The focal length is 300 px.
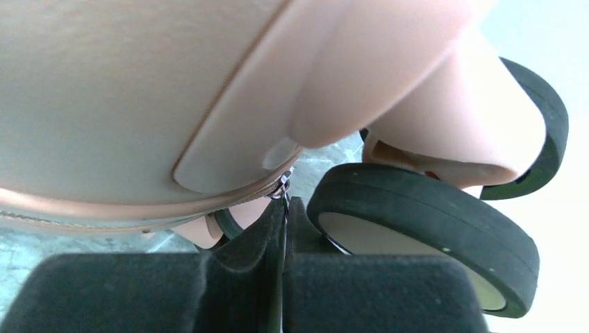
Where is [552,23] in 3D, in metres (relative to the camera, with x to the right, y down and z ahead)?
(0.289, -0.162, 0.341)

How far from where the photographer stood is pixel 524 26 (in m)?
0.352

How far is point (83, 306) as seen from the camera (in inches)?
1.17

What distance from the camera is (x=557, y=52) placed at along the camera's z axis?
361 mm

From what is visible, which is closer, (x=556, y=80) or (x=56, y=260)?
(x=56, y=260)

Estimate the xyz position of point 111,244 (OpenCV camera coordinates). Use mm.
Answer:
(-112, 47, 178)

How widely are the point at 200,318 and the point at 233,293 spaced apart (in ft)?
0.044

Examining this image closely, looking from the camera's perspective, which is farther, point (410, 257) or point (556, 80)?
point (556, 80)

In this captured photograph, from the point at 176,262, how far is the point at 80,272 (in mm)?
10

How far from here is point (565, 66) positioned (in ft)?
1.211

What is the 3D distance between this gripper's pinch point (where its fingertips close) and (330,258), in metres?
0.116

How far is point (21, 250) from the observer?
0.156 m

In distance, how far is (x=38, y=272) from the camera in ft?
0.106

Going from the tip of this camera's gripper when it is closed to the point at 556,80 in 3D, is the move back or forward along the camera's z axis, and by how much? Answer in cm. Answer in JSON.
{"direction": "forward", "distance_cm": 23.5}

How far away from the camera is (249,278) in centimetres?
4.4

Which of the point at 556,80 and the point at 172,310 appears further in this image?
the point at 556,80

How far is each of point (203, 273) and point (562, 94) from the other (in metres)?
0.518

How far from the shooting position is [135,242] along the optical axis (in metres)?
0.185

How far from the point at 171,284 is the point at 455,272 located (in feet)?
0.098

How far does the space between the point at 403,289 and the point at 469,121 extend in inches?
1.90

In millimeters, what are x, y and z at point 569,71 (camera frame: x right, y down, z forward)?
(335, -117, 371)

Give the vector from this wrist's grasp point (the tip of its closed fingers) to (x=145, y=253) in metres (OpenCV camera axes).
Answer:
(-0.012, -0.009, -0.115)

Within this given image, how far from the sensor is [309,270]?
0.105ft

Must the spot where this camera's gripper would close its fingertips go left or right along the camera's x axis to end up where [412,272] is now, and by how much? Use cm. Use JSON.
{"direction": "right", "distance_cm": 1.8}
